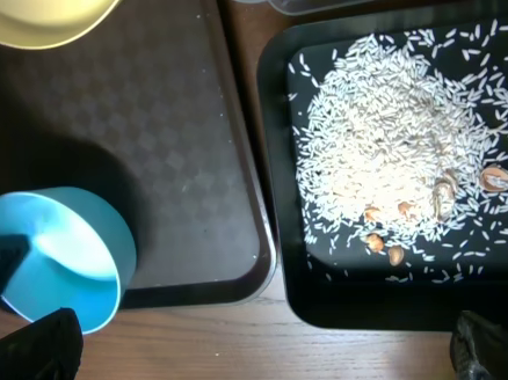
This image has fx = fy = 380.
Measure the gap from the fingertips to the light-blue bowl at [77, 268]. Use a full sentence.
The light-blue bowl lies roughly 274 millimeters from the fingertips.
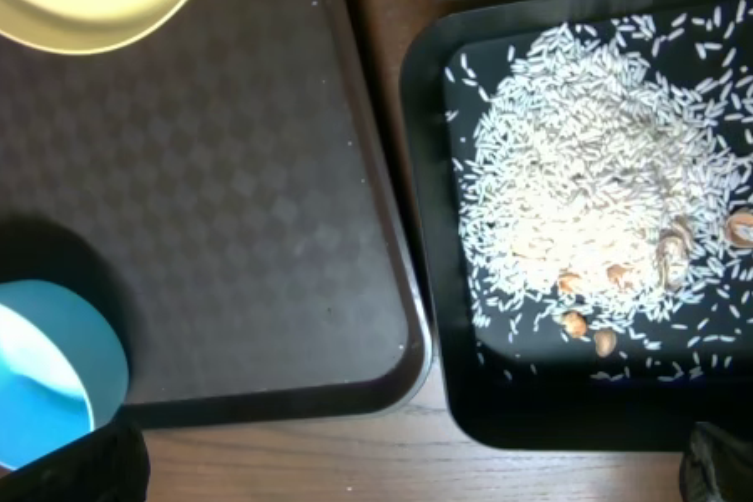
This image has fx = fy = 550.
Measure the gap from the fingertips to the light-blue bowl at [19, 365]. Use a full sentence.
The light-blue bowl lies roughly 363 millimeters from the fingertips.
